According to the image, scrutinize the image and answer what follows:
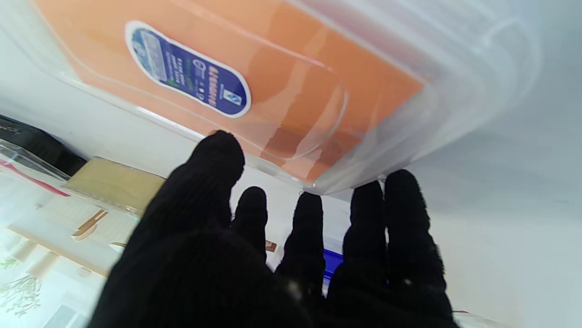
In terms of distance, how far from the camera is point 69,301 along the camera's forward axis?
50.1 cm

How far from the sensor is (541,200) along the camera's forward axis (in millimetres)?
121

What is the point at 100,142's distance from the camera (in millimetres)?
291

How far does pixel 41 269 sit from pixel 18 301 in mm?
65

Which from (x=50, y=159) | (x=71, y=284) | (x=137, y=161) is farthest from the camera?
(x=71, y=284)

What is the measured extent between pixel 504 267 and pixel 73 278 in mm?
739

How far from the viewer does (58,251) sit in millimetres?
551

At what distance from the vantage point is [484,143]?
10.3 cm

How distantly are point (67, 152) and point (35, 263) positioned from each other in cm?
35.5

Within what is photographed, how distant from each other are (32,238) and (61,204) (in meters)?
0.089

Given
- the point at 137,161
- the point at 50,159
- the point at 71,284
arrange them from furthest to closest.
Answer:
the point at 71,284, the point at 50,159, the point at 137,161

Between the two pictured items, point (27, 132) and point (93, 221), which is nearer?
point (27, 132)

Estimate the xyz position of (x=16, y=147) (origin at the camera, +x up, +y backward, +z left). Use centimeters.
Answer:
(1.9, -32.7, 37.1)

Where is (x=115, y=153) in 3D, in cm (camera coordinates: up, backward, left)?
(1.1, -31.1, 22.3)

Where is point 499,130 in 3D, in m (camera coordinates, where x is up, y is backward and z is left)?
(0.012, -0.097, -0.082)

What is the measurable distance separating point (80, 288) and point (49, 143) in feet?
1.137

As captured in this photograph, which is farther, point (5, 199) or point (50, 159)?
point (5, 199)

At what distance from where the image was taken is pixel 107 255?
1.821 ft

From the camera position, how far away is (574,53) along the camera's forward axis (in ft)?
0.223

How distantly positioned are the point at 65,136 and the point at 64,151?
0.231 feet

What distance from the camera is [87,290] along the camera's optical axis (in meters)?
0.514

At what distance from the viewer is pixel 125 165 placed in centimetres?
34.3

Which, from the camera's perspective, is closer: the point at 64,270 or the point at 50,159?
the point at 50,159
